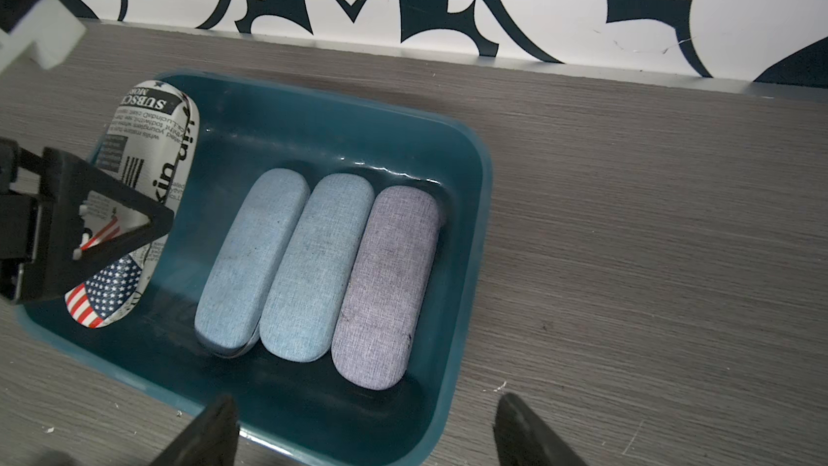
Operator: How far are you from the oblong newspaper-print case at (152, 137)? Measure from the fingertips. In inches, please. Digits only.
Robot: 9.3
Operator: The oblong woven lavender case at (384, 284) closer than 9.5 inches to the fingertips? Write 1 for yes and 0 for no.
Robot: 1
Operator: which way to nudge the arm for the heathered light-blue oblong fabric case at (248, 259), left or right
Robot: left
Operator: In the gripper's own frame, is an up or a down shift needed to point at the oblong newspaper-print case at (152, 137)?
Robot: up
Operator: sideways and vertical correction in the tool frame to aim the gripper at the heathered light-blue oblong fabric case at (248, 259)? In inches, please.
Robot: left by 4.2, then down by 2.6
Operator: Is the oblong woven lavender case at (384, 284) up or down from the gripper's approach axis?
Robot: down
